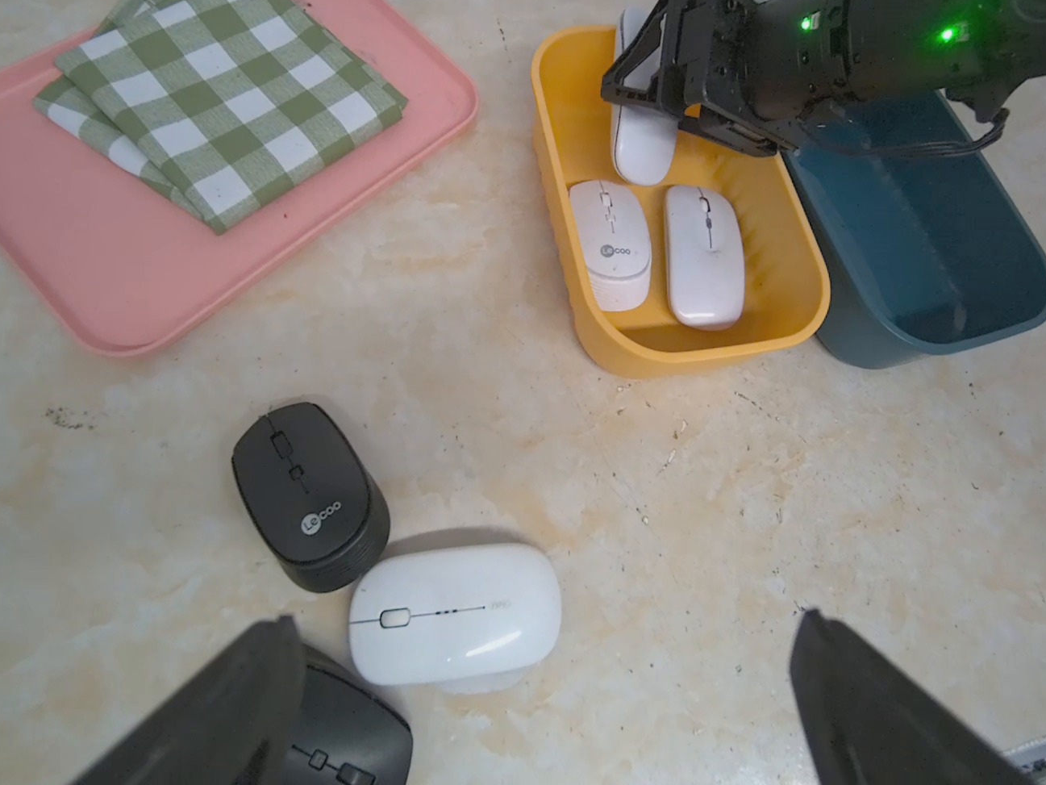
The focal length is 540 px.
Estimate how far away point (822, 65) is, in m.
0.24
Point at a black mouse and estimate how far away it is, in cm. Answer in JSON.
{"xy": [348, 732], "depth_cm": 24.3}
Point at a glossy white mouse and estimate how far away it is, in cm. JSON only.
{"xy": [606, 208], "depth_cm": 36.9}
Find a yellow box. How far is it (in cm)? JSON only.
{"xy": [784, 289], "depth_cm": 35.6}
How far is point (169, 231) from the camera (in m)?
0.33
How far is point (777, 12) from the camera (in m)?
0.26
